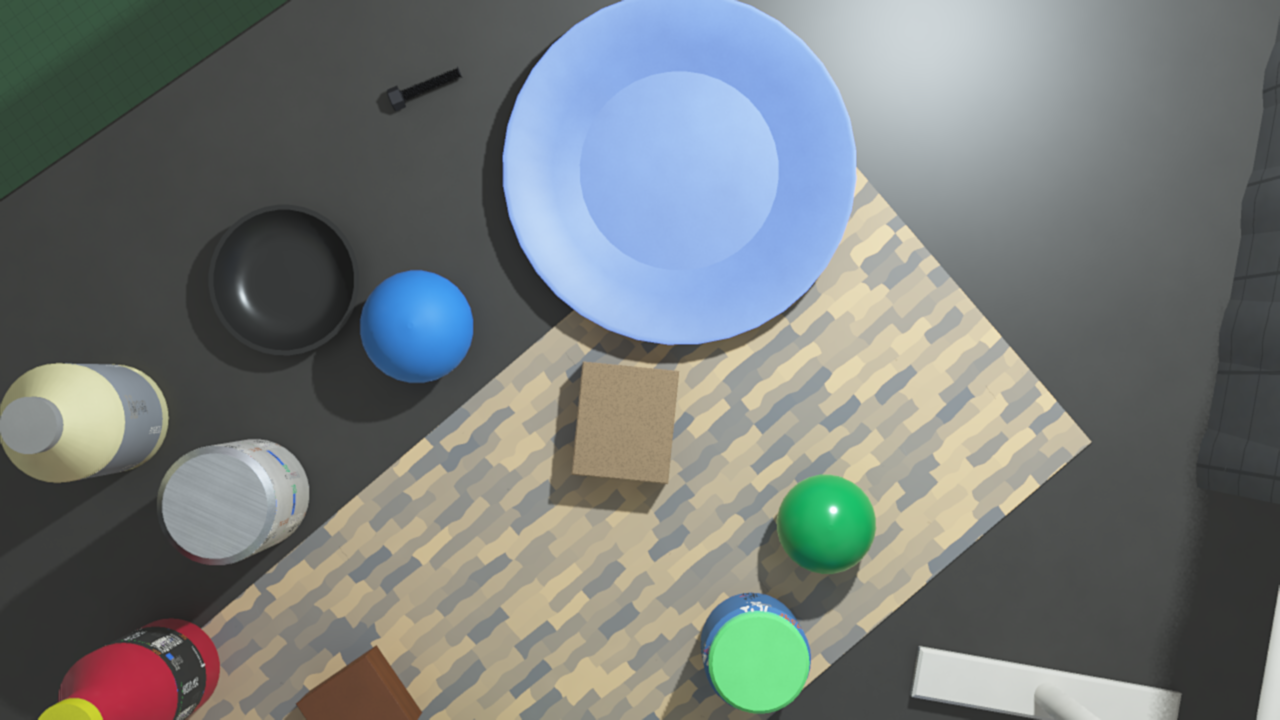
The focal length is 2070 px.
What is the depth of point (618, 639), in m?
1.258
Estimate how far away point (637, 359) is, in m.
1.260
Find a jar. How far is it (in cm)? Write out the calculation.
Location: (755, 653)
Opposite edges: (707, 676), (801, 629)
Apparent size = √((801 - 707)² + (676 - 629)²) = 105 px
True size ≈ 5.9 cm
Distance = focal length · true size / apparent size = 2070 · 5.9 / 105 = 116.3 cm
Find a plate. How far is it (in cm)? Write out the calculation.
Location: (679, 168)
Opposite edges: (503, 172), (855, 172)
Apparent size = 855 - 503 = 352 px
True size ≈ 21.1 cm
Distance = focal length · true size / apparent size = 2070 · 21.1 / 352 = 124.1 cm
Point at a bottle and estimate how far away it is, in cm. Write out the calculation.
Location: (82, 421)
Opposite edges: (84, 364), (84, 478)
Apparent size = 478 - 364 = 114 px
True size ≈ 6.2 cm
Distance = focal length · true size / apparent size = 2070 · 6.2 / 114 = 112.6 cm
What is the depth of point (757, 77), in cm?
125.2
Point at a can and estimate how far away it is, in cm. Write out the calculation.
Location: (232, 500)
Opposite edges: (221, 444), (244, 558)
Apparent size = √((244 - 221)² + (558 - 444)²) = 116 px
True size ≈ 6.4 cm
Distance = focal length · true size / apparent size = 2070 · 6.4 / 116 = 114.2 cm
